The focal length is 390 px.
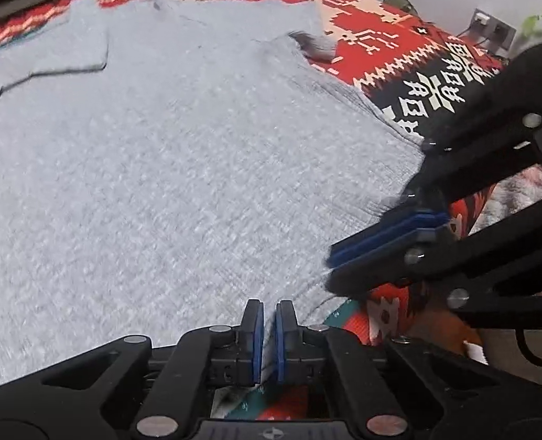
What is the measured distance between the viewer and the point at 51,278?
0.17m

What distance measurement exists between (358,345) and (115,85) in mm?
272

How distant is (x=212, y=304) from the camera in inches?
6.89

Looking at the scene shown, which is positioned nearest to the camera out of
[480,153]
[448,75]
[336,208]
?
[480,153]

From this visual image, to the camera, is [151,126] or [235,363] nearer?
[235,363]

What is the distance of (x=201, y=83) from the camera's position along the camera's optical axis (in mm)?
287

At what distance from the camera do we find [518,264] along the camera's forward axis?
0.10 m

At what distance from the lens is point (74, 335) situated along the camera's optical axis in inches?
6.16

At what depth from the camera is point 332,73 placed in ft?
1.06

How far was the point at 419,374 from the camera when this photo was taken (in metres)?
0.08

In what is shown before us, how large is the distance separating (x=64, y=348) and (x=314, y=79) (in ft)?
0.84

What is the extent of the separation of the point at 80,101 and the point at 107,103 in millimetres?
24

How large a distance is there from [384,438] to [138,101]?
0.27m

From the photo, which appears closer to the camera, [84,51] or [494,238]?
[494,238]

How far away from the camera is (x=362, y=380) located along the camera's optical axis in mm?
79

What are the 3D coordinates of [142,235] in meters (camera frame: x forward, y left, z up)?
(0.195, 0.066, -0.008)

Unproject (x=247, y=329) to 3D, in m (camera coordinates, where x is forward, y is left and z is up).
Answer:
(0.126, 0.008, -0.036)
